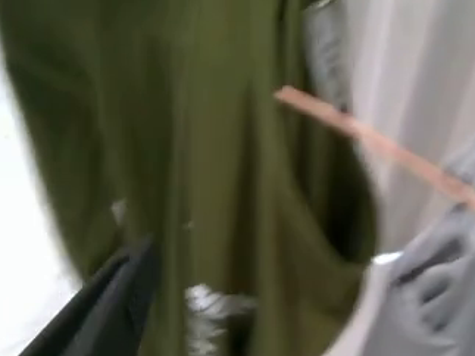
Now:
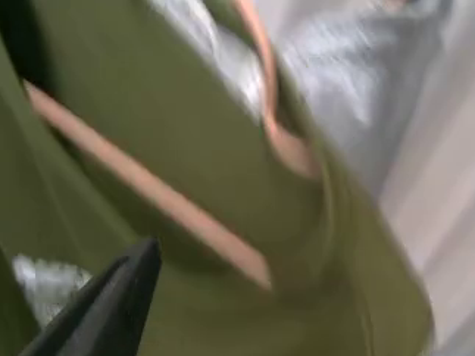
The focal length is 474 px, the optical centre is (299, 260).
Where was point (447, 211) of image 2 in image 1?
out of view
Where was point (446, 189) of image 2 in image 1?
out of view
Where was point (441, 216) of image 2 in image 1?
out of view
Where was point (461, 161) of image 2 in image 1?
out of view
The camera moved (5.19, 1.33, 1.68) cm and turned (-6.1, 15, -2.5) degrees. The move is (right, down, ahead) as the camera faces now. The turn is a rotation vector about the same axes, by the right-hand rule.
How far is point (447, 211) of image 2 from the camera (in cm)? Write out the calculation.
Same point in image 1: out of view, so can't triangulate
Depth ≈ 119.9 cm
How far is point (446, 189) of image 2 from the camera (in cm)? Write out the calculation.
Same point in image 1: out of view, so can't triangulate
Depth ≈ 118.8 cm
